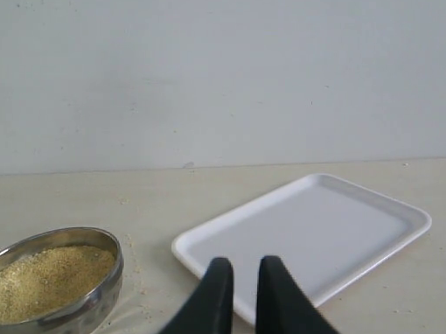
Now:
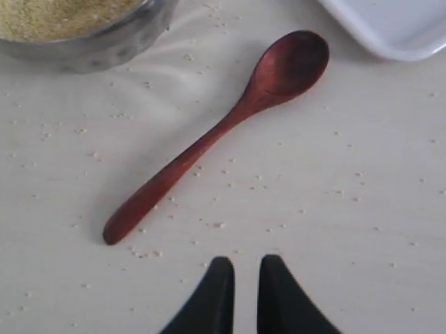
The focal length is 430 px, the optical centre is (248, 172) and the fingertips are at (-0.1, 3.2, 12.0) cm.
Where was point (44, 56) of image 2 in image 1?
out of view
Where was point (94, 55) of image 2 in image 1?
out of view
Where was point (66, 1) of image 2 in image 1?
[37, 304]
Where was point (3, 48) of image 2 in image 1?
out of view
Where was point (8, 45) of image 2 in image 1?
out of view
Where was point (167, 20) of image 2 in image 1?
[106, 312]
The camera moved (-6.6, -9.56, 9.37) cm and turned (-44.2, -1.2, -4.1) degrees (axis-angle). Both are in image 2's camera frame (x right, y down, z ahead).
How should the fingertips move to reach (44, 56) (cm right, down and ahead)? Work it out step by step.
Match in image 1: out of view, so can't triangulate
Estimated depth ≈ 23.9 cm
Right of the camera = (x − centre x) × depth ÷ focal length = (44 − 248) × 23.9 ÷ 430 = -11.3 cm
Down from the camera = (y − centre y) × depth ÷ focal length = (56 − 172) × 23.9 ÷ 430 = -6.4 cm
From the fingertips = (right, down, depth) − fingertips = (-11.3, -6.4, 23.9) − (-0.1, 3.2, 12.0) = (-11.2, -9.6, 11.9) cm
Between the fingers? no
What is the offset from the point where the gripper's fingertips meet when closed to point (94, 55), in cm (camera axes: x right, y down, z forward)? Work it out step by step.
Match in image 1: out of view, so can't triangulate
Estimated depth ≈ 24.4 cm
Right of the camera = (x − centre x) × depth ÷ focal length = (94 − 248) × 24.4 ÷ 430 = -8.7 cm
Down from the camera = (y − centre y) × depth ÷ focal length = (55 − 172) × 24.4 ÷ 430 = -6.6 cm
From the fingertips = (right, down, depth) − fingertips = (-8.7, -6.6, 24.4) − (-0.1, 3.2, 12.0) = (-8.6, -9.8, 12.4) cm
Between the fingers? no
